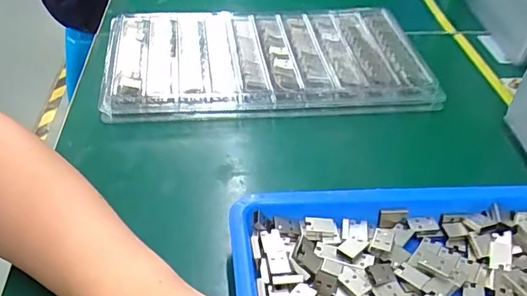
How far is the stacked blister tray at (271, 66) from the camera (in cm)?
48.1
